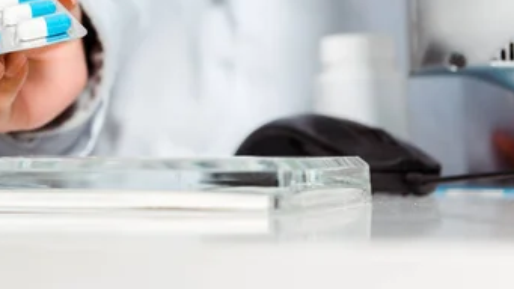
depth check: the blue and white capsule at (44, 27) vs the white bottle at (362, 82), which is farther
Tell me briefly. Looks like the white bottle.
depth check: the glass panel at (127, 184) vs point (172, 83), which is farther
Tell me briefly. Looks like point (172, 83).
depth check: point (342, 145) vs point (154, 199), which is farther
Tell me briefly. Looks like point (342, 145).
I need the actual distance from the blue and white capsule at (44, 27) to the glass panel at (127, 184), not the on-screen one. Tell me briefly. 9.6 centimetres
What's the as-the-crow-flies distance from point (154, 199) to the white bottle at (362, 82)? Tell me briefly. 40.2 centimetres or so.
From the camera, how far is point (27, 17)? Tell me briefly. Roughly 73.5 centimetres.
